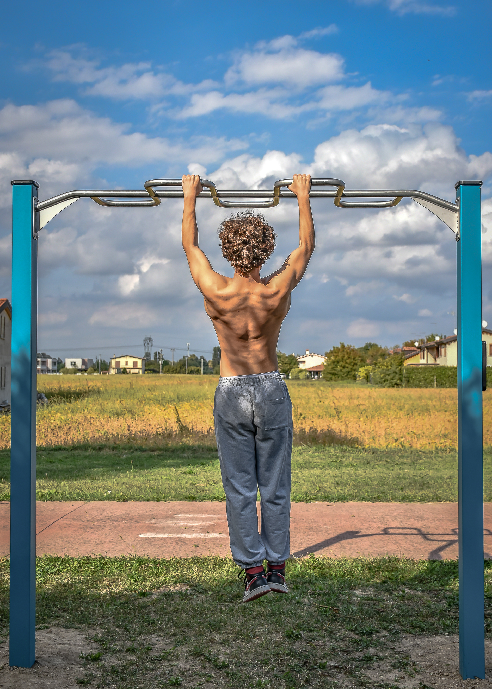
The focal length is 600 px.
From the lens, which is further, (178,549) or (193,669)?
(178,549)

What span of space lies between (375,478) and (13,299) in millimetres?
6850

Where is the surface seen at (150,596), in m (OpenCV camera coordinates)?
(-0.73, 1.93, 4.57)

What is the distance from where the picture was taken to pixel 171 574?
497 centimetres

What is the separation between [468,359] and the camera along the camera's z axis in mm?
3504

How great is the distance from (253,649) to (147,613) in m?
0.90

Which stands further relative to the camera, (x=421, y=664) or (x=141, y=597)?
(x=141, y=597)

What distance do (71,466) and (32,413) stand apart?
701 cm

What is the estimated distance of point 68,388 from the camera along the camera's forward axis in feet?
98.9

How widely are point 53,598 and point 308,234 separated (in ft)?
10.9

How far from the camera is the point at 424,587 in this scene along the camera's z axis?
4793mm

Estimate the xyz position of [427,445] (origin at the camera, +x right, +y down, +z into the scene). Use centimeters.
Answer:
(385, 215, 1264)

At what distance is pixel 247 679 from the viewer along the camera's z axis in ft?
10.9

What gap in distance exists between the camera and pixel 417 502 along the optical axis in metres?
7.61

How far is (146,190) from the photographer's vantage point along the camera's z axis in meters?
3.83

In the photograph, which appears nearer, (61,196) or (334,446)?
(61,196)

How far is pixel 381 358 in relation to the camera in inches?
2438

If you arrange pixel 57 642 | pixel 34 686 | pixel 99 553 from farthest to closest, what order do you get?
pixel 99 553 > pixel 57 642 > pixel 34 686

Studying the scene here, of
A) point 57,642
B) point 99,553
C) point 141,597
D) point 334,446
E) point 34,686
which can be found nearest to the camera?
point 34,686

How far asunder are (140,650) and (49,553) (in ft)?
7.01

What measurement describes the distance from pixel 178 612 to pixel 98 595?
2.36 ft

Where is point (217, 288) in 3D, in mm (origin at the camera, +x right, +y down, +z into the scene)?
(-157, -313, 3346)

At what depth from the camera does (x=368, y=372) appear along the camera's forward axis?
64.6 meters
